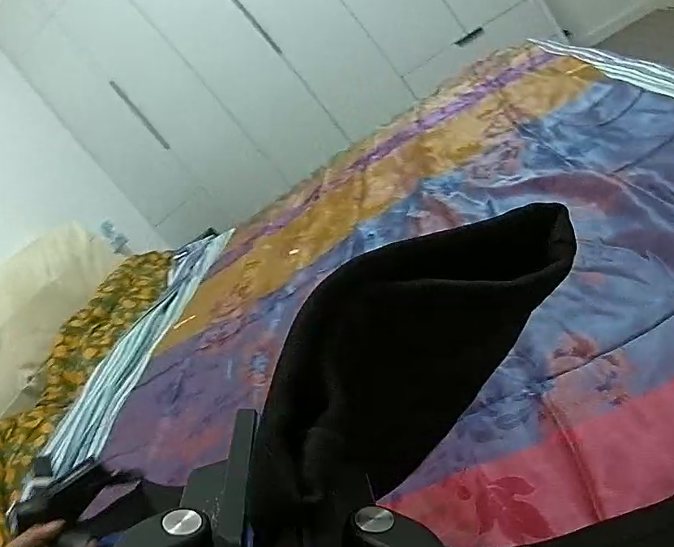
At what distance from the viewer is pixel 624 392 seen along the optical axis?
35.8 centimetres

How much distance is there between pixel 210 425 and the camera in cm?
79.1

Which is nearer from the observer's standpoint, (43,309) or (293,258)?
(293,258)

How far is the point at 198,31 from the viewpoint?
239.0 cm

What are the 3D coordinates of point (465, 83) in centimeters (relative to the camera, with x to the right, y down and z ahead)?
(44.0, -63.3, 154.6)

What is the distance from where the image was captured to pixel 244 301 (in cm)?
119.4

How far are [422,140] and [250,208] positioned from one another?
1.736 metres

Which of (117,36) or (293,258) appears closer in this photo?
(293,258)

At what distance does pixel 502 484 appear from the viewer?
37.0 centimetres

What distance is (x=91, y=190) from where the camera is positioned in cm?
253.6

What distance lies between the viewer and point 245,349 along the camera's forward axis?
0.962m

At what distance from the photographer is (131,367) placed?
1.261m

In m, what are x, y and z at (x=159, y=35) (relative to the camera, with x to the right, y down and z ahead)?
(-0.938, -1.331, 2.397)

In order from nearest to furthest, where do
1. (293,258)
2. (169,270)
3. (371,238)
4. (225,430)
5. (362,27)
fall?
(225,430), (371,238), (293,258), (169,270), (362,27)

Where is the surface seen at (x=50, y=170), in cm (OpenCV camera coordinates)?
(-150.4, -56.8, 229.7)

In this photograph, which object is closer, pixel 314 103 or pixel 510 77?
pixel 510 77

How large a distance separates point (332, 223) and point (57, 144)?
2.080 metres

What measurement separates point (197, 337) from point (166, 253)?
1012 millimetres

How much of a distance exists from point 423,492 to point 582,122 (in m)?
0.686

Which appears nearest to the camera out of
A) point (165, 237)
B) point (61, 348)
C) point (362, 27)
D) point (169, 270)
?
point (61, 348)

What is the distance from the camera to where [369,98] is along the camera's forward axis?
2.537 metres

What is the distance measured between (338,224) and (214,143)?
1.759 meters

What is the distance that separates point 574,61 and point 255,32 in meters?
1.831
